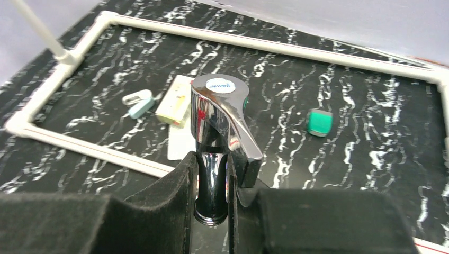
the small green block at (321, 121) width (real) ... 46 millimeters.
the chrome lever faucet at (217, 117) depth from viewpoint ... 104 millimeters.
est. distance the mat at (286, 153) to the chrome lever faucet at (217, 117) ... 378 millimeters.
